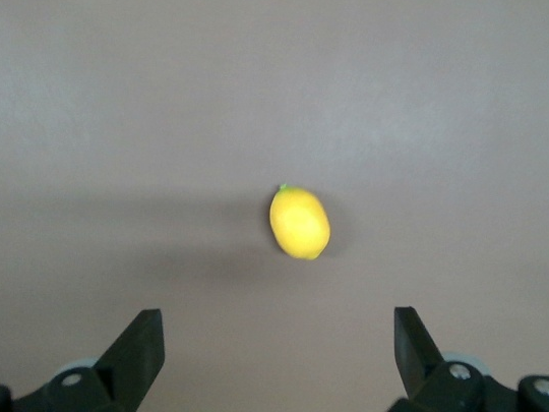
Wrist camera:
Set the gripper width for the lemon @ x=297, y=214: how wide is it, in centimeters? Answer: 6.9 centimeters or so.
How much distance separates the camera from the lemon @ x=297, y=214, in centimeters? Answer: The lemon @ x=297, y=214 sits about 43.7 centimeters away.
